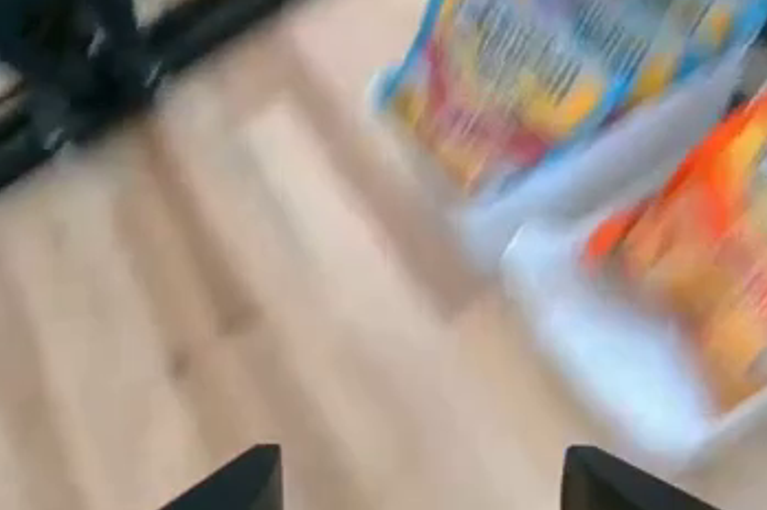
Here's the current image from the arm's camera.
Operator: If we cropped this photo down to only its left half, would the part of the white tray @ (612, 344) still be in it?
Robot: no
Operator: In a selfie-style mirrored version of this photo, is the packet @ (499, 91) on the right side?
Robot: no
Operator: Would pulling the white tray @ (612, 344) to the right bring it closer to the centre of the photo?
Robot: no
